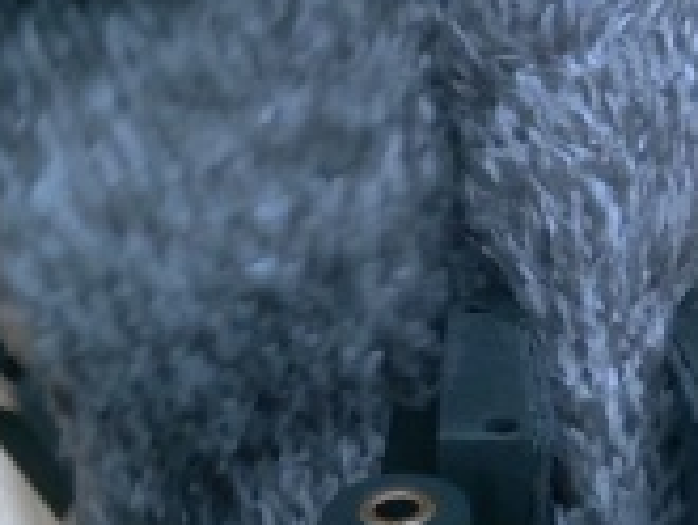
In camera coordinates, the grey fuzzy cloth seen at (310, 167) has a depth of 10.6 cm.
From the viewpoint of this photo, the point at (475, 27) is 11.7 cm away.
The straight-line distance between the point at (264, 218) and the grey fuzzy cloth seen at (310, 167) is 0.9 cm.
